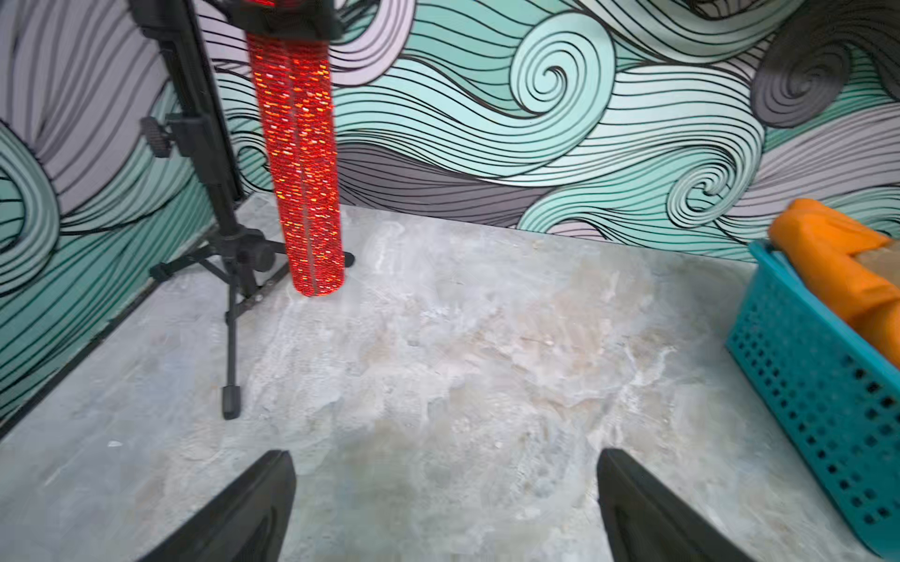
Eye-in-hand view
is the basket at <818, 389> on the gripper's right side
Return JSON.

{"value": true}

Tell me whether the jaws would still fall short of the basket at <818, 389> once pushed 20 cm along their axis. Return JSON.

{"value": false}

